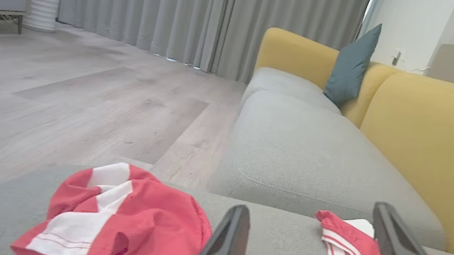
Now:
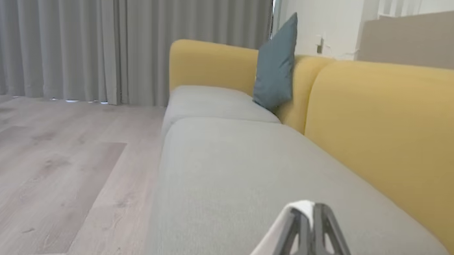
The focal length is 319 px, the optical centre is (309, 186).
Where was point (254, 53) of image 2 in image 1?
[335, 53]
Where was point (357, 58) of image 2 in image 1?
[425, 74]
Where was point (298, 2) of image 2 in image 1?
[387, 15]
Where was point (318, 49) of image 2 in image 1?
[394, 61]
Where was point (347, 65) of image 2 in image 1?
[411, 77]
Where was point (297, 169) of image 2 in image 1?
[343, 143]
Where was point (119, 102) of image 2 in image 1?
[209, 70]
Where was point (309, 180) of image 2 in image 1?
[347, 150]
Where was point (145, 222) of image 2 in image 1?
[213, 163]
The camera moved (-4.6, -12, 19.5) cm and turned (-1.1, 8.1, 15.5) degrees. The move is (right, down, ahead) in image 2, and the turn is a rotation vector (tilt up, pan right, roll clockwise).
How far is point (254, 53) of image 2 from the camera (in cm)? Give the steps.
In image 1: (335, 53)
Lens distortion: small
With the camera's turn undone = (335, 53) rotated by (1.1, -8.1, -15.5) degrees = (253, 49)
Parallax in y = 49 - 53 = -4 px, too small to triangulate
Estimated depth: about 249.3 cm
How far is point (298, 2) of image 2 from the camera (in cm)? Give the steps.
In image 1: (387, 15)
Lens distortion: small
With the camera's turn undone = (387, 15) rotated by (1.1, -8.1, -15.5) degrees = (293, 1)
Parallax in x = 293 - 298 = -5 px, too small to triangulate
Estimated depth: about 255.7 cm
